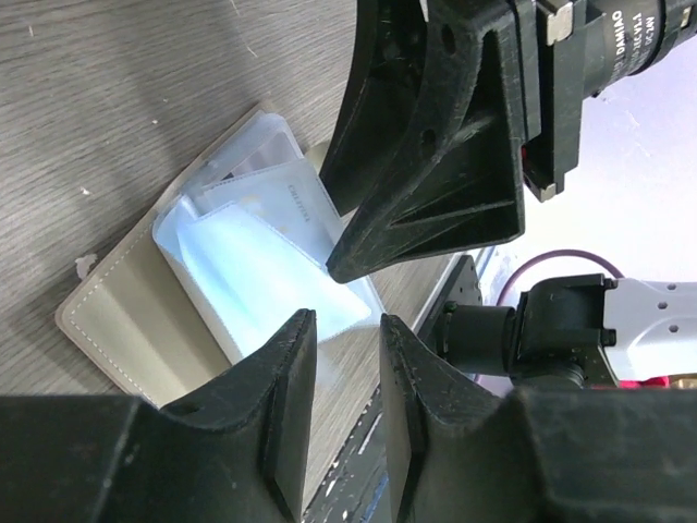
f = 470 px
For this photo, is the surface at (150, 181) or the surface at (600, 216) closer to the camera?
A) the surface at (600, 216)
B) the surface at (150, 181)
=> B)
For this photo, is the surface at (430, 107) or the surface at (455, 362) closer to the camera?
A) the surface at (430, 107)
B) the surface at (455, 362)
=> A)
For this photo, is the surface at (38, 28) or the surface at (422, 326) closer to the camera?
A) the surface at (38, 28)
B) the surface at (422, 326)
=> A)
Depth reading at the surface at (36, 175)?
A) 44mm
B) 307mm
C) 85mm
D) 161mm
=> D)
If you measured straight from the surface at (430, 107) to the surface at (422, 326) with a ruler, what would you get?
A) 297mm
B) 499mm
C) 177mm
=> A)
